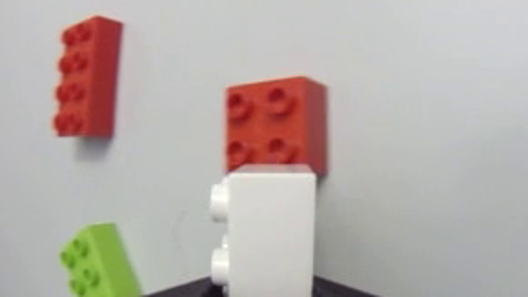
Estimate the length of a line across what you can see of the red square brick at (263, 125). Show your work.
Real span ≈ 3.5 cm
Edge pixels: (224, 125), (326, 125)
Apparent span = 326 − 224 = 102 px
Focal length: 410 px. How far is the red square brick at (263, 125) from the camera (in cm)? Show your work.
Distance = focal length × real span ÷ apparent span = 410 × 3.5 ÷ 102 = 14.1 cm
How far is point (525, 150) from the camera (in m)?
0.11
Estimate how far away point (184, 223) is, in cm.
18.1
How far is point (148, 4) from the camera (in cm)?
19.6
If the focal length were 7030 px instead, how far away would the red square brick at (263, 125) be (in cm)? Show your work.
Distance = focal length × real span ÷ apparent span = 7030 × 3.5 ÷ 102 = 241.2 cm
